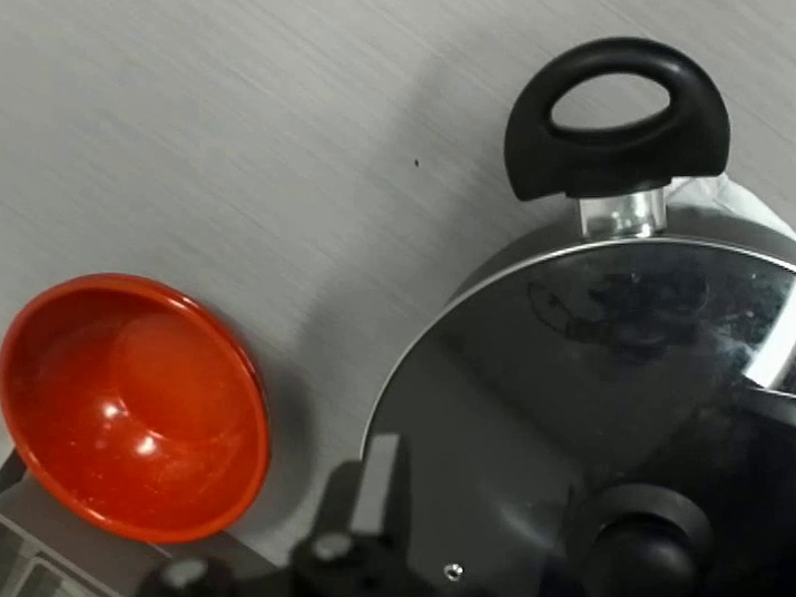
The real width of the loop handle is roughly 0.05 meters.
Tip to tip, the loop handle measures about 0.08 meters.
Of the knob and the red bowl, the more distant from the viewpoint is the red bowl.
